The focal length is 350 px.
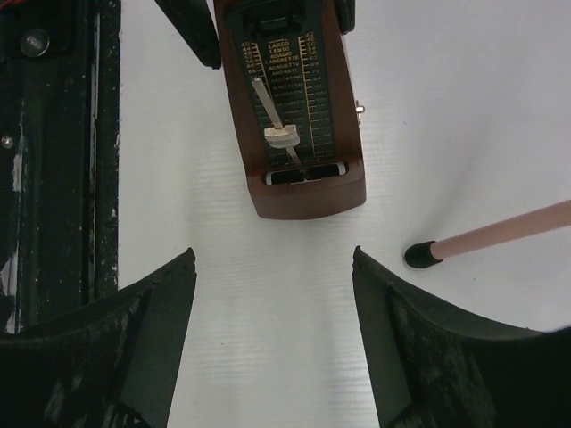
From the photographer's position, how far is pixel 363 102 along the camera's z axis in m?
0.304

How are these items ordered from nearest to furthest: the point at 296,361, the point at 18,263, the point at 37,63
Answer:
the point at 296,361 < the point at 18,263 < the point at 37,63

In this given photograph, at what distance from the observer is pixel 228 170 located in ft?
1.014

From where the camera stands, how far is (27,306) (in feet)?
1.022

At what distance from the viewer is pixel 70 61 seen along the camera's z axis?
0.341m

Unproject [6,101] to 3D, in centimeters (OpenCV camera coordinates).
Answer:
(-27.4, -11.2, 33.8)

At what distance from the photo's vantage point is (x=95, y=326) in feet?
0.251

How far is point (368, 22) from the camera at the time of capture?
313mm

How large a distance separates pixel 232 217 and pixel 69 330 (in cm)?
23.2

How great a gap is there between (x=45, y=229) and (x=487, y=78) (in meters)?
0.416

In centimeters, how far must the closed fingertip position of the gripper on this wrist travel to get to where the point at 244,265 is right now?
15.3

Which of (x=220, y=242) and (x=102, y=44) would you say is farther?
(x=102, y=44)

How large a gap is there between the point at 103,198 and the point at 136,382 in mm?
275

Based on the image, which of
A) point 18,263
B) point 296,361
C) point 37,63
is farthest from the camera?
point 37,63

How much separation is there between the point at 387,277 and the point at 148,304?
73 millimetres

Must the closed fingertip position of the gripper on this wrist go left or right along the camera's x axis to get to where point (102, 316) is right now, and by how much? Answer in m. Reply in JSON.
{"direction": "left", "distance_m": 0.039}

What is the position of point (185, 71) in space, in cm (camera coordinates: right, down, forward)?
(-9.6, -13.5, 32.6)

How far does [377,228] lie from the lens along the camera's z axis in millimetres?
289

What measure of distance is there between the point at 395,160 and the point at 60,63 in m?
0.336

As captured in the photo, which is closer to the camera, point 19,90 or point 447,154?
point 447,154

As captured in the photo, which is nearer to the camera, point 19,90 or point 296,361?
point 296,361

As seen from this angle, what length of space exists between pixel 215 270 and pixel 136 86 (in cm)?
19.0

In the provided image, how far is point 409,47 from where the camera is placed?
30.7 centimetres

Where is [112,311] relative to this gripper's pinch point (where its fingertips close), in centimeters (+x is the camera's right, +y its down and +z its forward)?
(-3.8, 0.4, -6.2)

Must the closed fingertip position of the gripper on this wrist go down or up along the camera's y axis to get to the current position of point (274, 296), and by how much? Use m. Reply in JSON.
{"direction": "down", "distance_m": 0.047}

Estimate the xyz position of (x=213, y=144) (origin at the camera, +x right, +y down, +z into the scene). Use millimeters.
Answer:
(-66, -64, 314)

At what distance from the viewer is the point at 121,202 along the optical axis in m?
0.315
